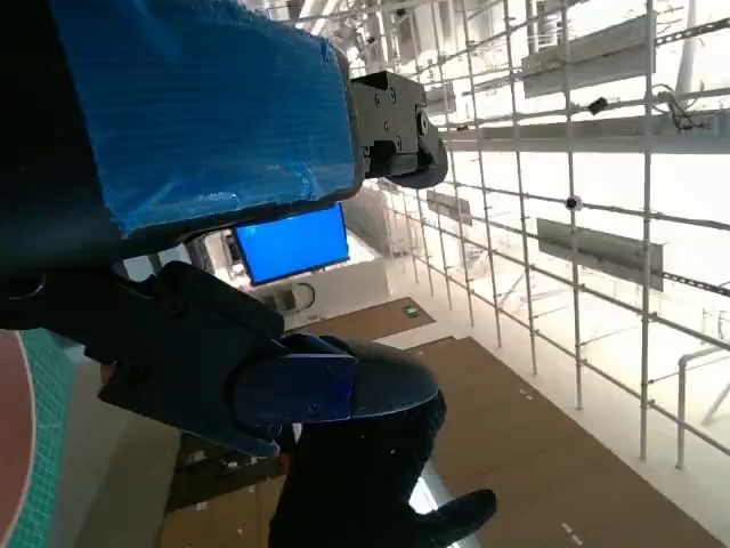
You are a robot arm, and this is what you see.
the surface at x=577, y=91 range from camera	283.1 centimeters
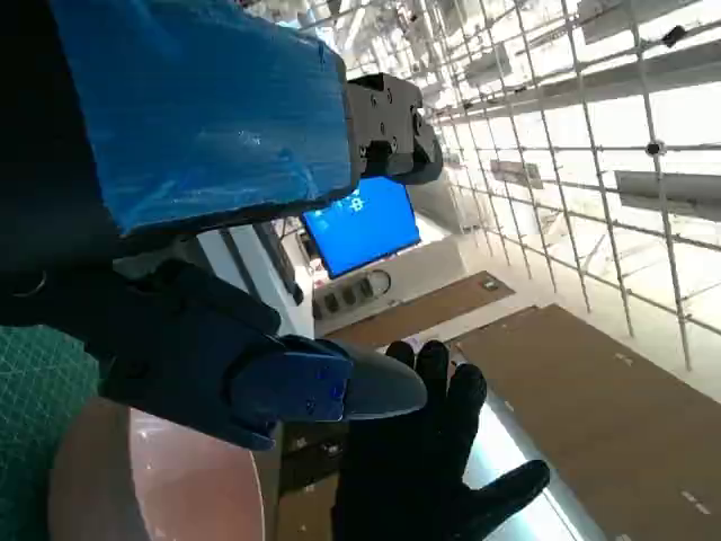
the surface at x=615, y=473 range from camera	225.9 centimeters
